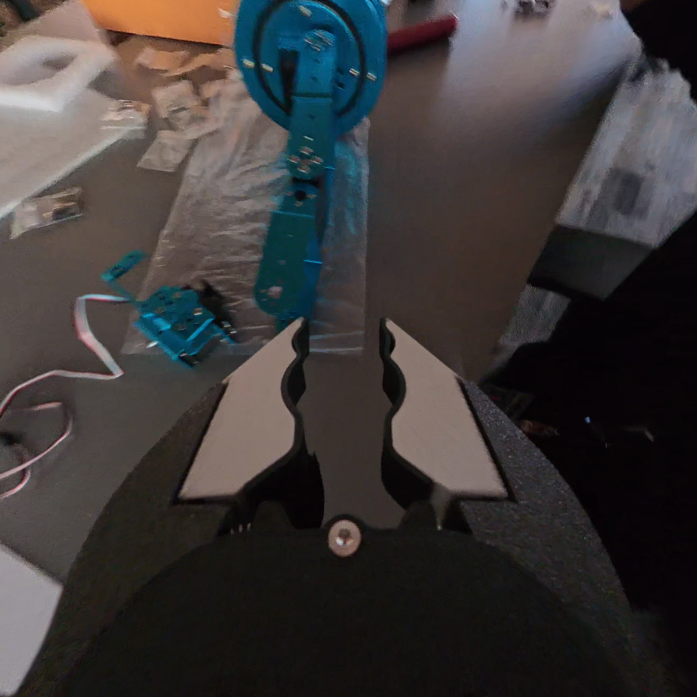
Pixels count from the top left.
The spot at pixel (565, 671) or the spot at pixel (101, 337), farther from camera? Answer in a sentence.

Between the spot at pixel (565, 671) and the spot at pixel (101, 337), the more distant from the lens is the spot at pixel (101, 337).

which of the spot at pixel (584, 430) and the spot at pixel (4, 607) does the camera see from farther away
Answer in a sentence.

Depth comparison of the spot at pixel (584, 430) and the spot at pixel (4, 607): the farther is the spot at pixel (584, 430).

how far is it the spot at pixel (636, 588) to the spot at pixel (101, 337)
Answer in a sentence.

Taking depth into account, the spot at pixel (636, 588) and the spot at pixel (101, 337) are 389 millimeters apart.

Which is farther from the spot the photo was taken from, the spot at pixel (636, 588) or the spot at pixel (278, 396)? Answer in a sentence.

Seen from the camera, of the spot at pixel (636, 588) and the spot at pixel (278, 396) the further one is the spot at pixel (636, 588).

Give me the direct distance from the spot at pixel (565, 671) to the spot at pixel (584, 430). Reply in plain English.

Straight-line distance, the spot at pixel (565, 671) to the spot at pixel (584, 430): 229 millimeters.

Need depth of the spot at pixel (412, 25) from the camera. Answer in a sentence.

From the viewpoint of this photo, the spot at pixel (412, 25) is 374 millimeters away.

